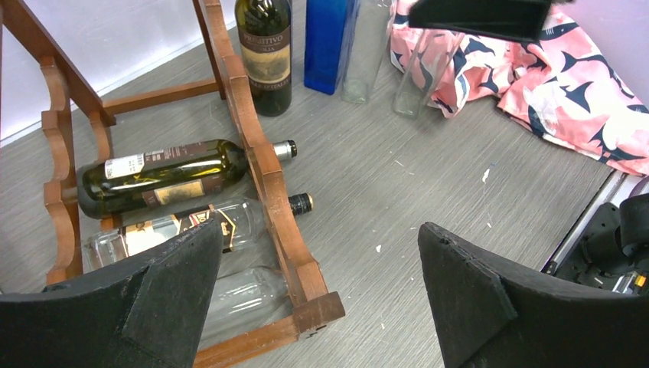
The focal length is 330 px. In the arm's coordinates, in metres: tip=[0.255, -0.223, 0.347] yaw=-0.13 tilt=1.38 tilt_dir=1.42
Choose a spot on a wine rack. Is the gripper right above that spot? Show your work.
Wine rack: pixel (318, 310)
Spot straight below the gripper: (312, 267)
Error right in the picture ≈ 0.004 m
Error up in the picture ≈ -0.027 m
Picture right, in the arm's axes = (cos(yaw), sin(yaw)) = (cos(-0.13), sin(-0.13)) = (0.992, -0.130)
Picture up, in the arm's axes = (-sin(yaw), cos(yaw)) = (0.130, 0.992)
Move = error right · picture right + error up · picture up = 0.004 · (0.992, -0.130) + (-0.027) · (0.130, 0.992) = (0.000, -0.027) m
Goal = tip + move = (0.255, -0.223) + (0.000, -0.027) = (0.255, -0.250) m
Distance to move = √(0.000² + (-0.027)²) = 0.027 m
Lined up (within 0.02 m)? 0.027 ≥ 0.02, so no
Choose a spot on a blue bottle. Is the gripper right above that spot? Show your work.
Blue bottle: pixel (339, 28)
Spot straight below the gripper: (312, 267)
Error right in the picture ≈ 0.039 m
Error up in the picture ≈ 0.380 m
Picture right, in the arm's axes = (cos(yaw), sin(yaw)) = (cos(-0.13), sin(-0.13)) = (0.992, -0.130)
Picture up, in the arm's axes = (-sin(yaw), cos(yaw)) = (0.130, 0.992)
Move = error right · picture right + error up · picture up = 0.039 · (0.992, -0.130) + 0.380 · (0.130, 0.992) = (0.088, 0.372) m
Goal = tip + move = (0.255, -0.223) + (0.088, 0.372) = (0.343, 0.149) m
Distance to move = √(0.088² + 0.372²) = 0.382 m
Lined up (within 0.02 m)? 0.382 ≥ 0.02, so no
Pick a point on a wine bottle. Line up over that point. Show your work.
Wine bottle: pixel (151, 179)
Spot straight below the gripper: (312, 267)
Error right in the picture ≈ -0.202 m
Error up in the picture ≈ 0.156 m
Picture right, in the arm's axes = (cos(yaw), sin(yaw)) = (cos(-0.13), sin(-0.13)) = (0.992, -0.130)
Picture up, in the arm's axes = (-sin(yaw), cos(yaw)) = (0.130, 0.992)
Move = error right · picture right + error up · picture up = -0.202 · (0.992, -0.130) + 0.156 · (0.130, 0.992) = (-0.180, 0.181) m
Goal = tip + move = (0.255, -0.223) + (-0.180, 0.181) = (0.075, -0.042) m
Distance to move = √((-0.180)² + 0.181²) = 0.255 m
Lined up to begin with (within 0.02 m)? 0.255 ≥ 0.02, so no
